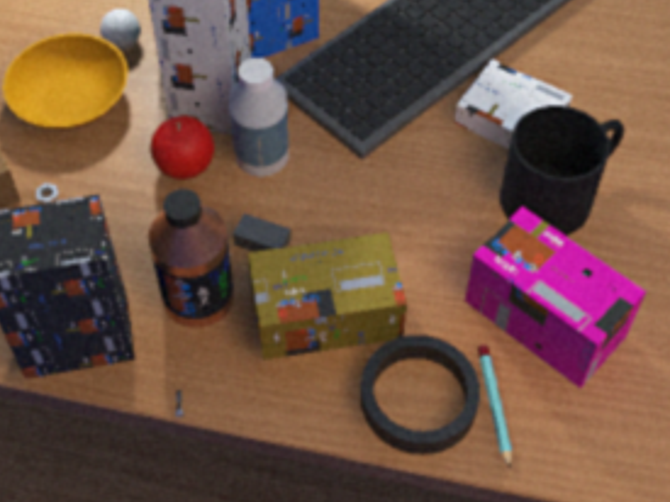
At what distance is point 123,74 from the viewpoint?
43.52 inches

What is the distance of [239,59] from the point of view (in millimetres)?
1050

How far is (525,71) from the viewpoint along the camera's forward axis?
3.754 feet

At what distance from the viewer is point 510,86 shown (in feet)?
3.595

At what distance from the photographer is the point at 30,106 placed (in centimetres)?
110.6

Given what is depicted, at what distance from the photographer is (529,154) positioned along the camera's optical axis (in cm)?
105.7

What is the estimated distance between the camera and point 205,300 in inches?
37.20

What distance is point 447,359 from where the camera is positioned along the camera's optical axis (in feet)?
3.110

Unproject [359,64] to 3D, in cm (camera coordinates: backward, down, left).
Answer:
(-112.6, -18.9, -2.4)

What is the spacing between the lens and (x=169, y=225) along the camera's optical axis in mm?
888

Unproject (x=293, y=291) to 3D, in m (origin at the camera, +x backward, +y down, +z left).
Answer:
(-0.930, 0.033, 0.035)

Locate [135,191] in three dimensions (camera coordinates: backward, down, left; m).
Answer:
(-1.059, -0.058, 0.192)
